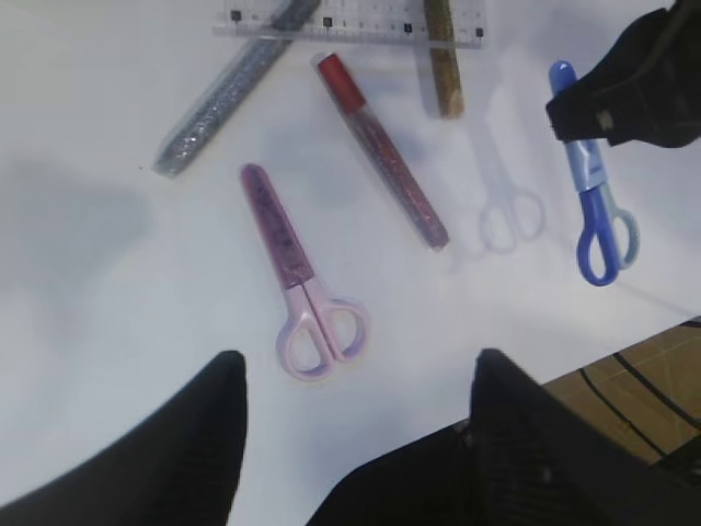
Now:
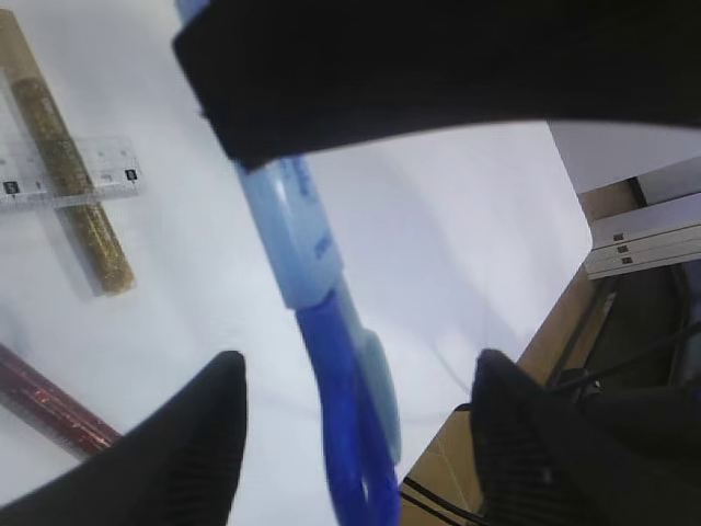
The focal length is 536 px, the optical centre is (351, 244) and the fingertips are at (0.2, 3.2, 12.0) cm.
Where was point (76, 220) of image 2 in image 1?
[437, 59]
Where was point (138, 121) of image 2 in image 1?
out of view
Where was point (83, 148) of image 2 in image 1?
[454, 8]
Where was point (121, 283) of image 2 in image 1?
[454, 112]
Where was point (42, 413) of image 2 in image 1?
[388, 167]
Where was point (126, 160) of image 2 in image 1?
[479, 20]
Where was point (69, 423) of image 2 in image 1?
[404, 186]
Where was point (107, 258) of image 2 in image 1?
[450, 91]
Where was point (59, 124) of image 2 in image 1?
out of view
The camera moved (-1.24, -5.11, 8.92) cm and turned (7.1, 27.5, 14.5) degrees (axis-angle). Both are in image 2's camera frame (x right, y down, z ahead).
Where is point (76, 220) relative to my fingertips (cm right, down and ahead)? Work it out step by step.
Same point in image 1: (437, 59)
Lens distortion: small
With the camera's turn undone = (437, 59) rotated by (-7.1, -27.5, -14.5) degrees = (134, 140)
Disparity in y = 140 − 220 = -80 px
Pixels from centre = 140 − 244 = -104 px
Depth = (focal length × move down − pixels from centre × move ahead) ÷ disparity = (536 × (-5.11) − (-104) × 8.92) ÷ (-80) = (-2738.96 − (-927.68)) ÷ (-80) = -1811.28 ÷ (-80) = 22.6 cm
Right of the camera = (x − centre x) × depth ÷ focal length = (76 − 351) × 22.6 ÷ 536 = -11.6 cm
Down from the camera = (y − centre y) × depth ÷ focal length = (220 − 244) × 22.6 ÷ 536 = -1.0 cm
From the fingertips = (right, down, depth) − fingertips = (-11.6, -1.0, 22.6) − (0.2, 3.2, 12.0) = (-11.8, -4.2, 10.6) cm
Is that point where the fingertips would close? no
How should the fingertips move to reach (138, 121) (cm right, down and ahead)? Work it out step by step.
Same point in image 1: out of view, so can't triangulate
Depth by eye ≈ 27.3 cm
Right of the camera ≈ -10.7 cm
Down from the camera ≈ -6.2 cm
From the fingertips = (right, down, depth) − fingertips = (-10.7, -6.2, 27.3) − (0.2, 3.2, 12.0) = (-10.9, -9.4, 15.3) cm
Is that point where the fingertips would close? no
